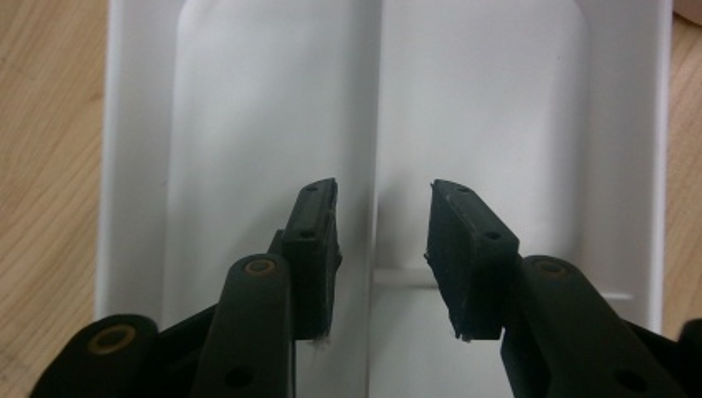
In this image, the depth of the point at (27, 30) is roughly 5.5 inches.
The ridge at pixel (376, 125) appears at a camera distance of 5.4 inches.
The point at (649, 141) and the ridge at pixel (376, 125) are 3.7 inches apart.
